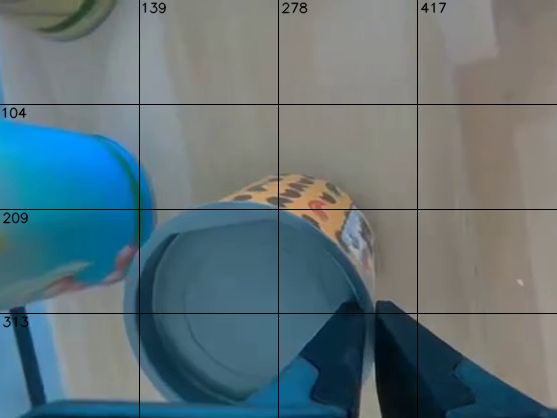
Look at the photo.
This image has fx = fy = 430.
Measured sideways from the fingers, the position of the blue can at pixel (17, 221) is 10 cm to the left.
